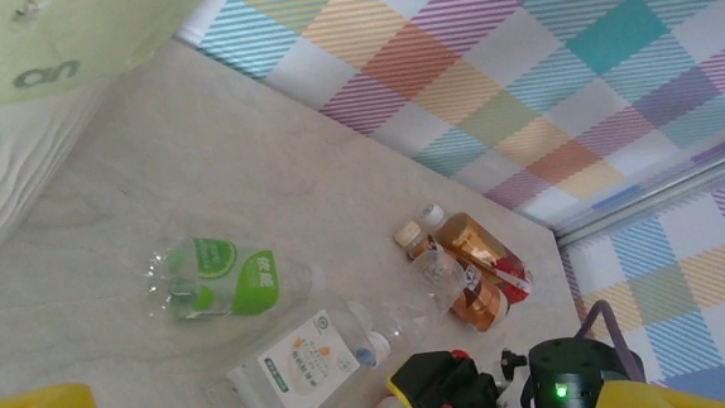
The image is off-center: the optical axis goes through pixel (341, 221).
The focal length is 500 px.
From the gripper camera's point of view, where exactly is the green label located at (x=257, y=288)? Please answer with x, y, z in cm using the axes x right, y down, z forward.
(-6.8, 5.4, 40.0)
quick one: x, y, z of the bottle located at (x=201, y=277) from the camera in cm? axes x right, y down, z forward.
(-10.5, 4.2, 37.1)
